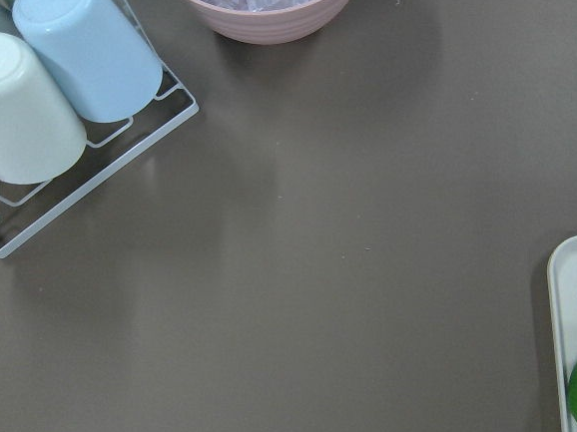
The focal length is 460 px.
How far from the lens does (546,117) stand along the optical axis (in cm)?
42.5

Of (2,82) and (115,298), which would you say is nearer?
(2,82)

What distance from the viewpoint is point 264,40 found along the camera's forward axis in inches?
16.03

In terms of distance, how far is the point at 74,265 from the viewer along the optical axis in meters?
0.412

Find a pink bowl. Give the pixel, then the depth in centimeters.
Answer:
(261, 6), 39.1 centimeters

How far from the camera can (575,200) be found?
0.404 metres

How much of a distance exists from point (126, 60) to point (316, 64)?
19.1cm

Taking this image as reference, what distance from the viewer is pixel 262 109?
442mm

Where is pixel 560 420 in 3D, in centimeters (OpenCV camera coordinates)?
(21.6, 16.2, 35.9)

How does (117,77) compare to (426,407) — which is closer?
(117,77)

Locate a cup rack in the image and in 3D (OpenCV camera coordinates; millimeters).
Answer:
(103, 171), at (-166, -40, 423)

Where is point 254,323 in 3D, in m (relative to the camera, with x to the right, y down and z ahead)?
(-0.029, 0.091, 0.392)

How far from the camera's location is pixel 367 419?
36.8cm

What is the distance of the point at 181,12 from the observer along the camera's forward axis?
0.473 metres

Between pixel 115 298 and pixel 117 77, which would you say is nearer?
pixel 117 77

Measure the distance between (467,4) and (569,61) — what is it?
0.368 ft

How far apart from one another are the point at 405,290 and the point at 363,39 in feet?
0.808

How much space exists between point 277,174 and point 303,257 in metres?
0.081

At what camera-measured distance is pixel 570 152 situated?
0.415 meters
